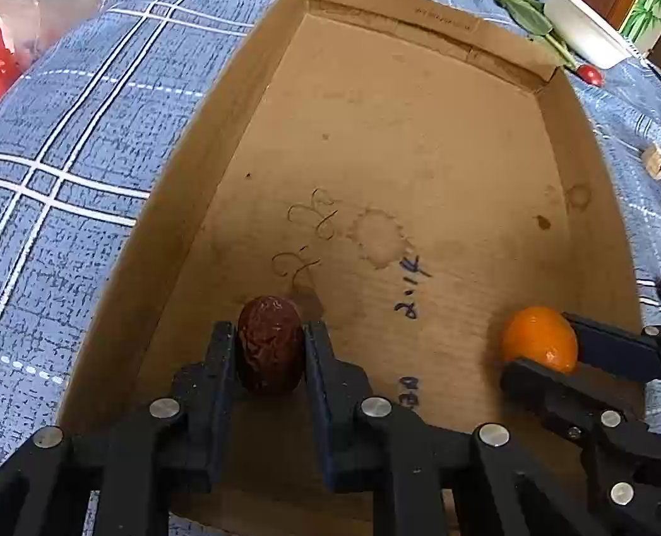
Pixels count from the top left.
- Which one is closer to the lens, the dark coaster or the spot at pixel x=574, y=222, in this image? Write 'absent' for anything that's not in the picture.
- absent
- How far do you reckon the spot at pixel x=3, y=44 is from the spot at pixel x=327, y=524?
- About 71.4cm
- What distance is the spot at pixel x=122, y=273 from the camera at?
- About 10.0cm
- Of the wrinkled dark-red date and the spot at pixel x=102, y=222, which has the smaller depth? Write 'absent' for anything that's not in the picture.
- The wrinkled dark-red date
